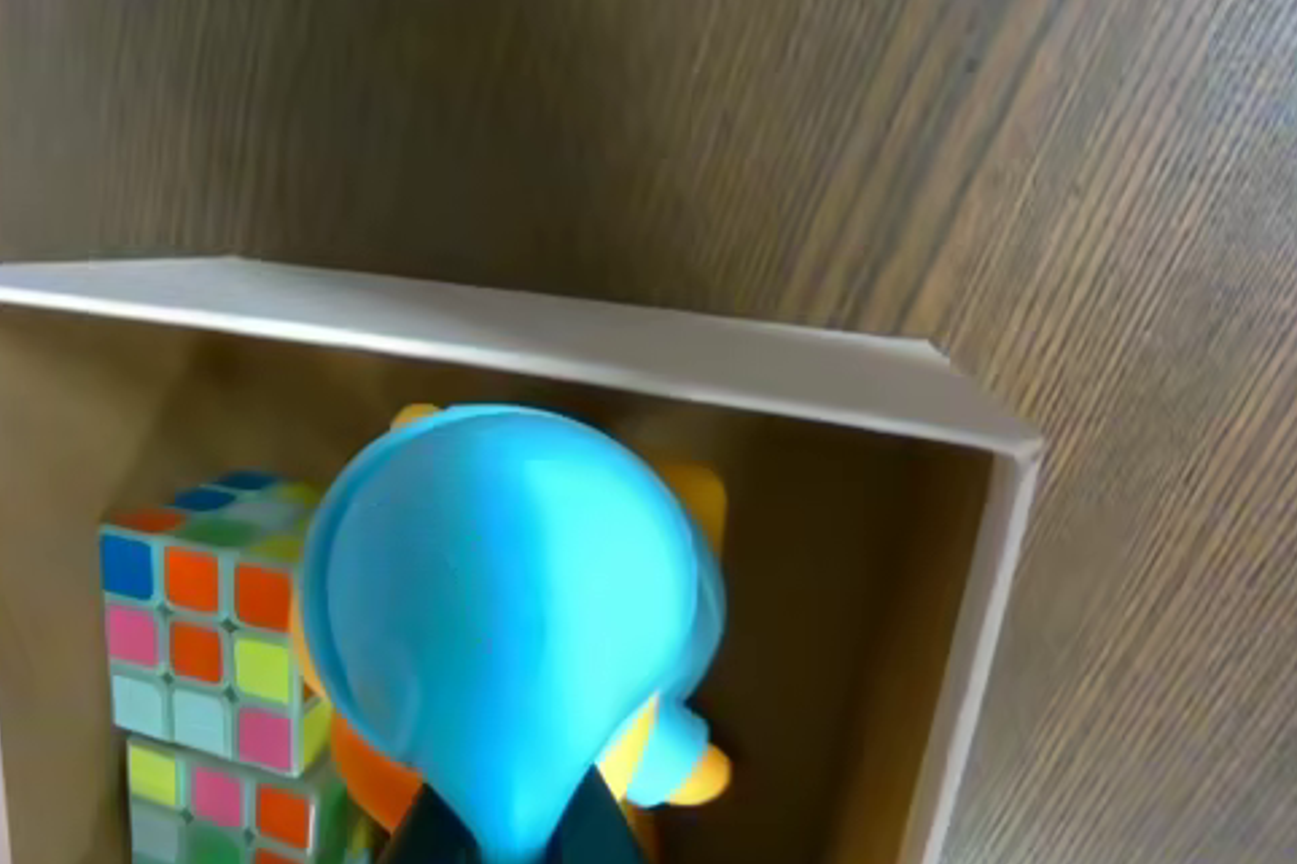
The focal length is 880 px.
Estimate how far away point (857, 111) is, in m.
0.190
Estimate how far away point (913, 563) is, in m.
0.193
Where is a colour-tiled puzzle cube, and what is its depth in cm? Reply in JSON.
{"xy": [200, 555], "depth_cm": 20.3}
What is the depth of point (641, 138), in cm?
20.6
